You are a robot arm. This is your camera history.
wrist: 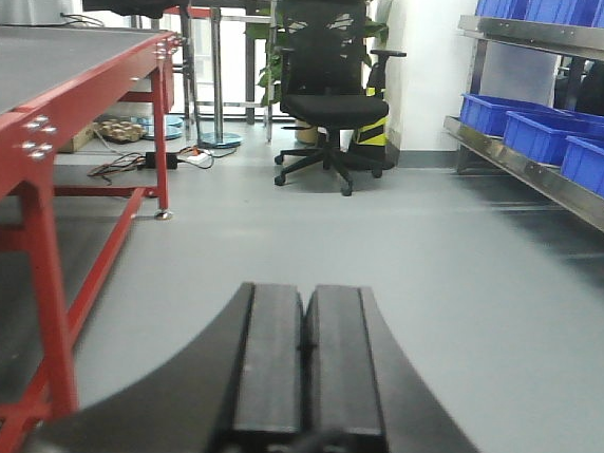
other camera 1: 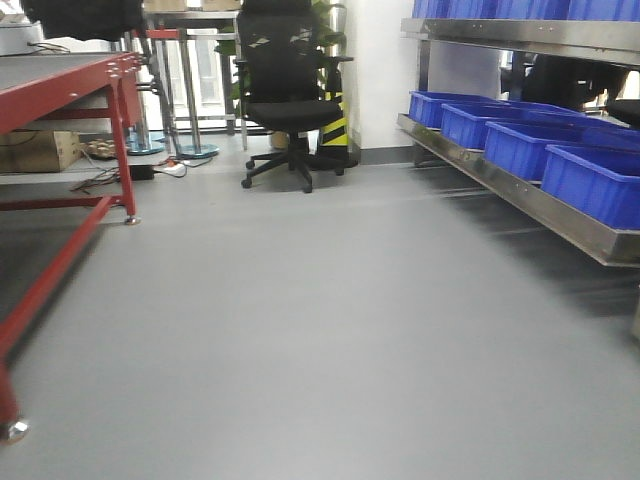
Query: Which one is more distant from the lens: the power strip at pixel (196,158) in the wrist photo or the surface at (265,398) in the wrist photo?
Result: The power strip at pixel (196,158) in the wrist photo.
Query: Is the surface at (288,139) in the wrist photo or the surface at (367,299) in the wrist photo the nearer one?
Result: The surface at (367,299) in the wrist photo.
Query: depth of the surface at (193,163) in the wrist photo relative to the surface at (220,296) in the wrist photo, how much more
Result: Approx. 4.4 feet.
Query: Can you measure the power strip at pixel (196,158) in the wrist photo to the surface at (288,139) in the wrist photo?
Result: Approx. 2.7 feet.
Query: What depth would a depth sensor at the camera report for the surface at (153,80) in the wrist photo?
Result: Approx. 7.0 feet.
